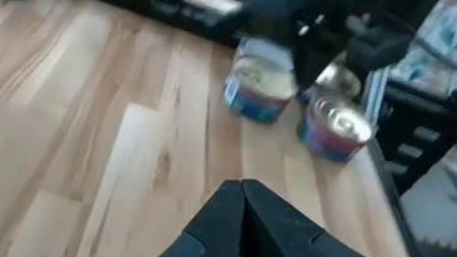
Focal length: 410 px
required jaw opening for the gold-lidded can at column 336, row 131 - 8 cm.
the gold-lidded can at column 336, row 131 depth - 47 cm.
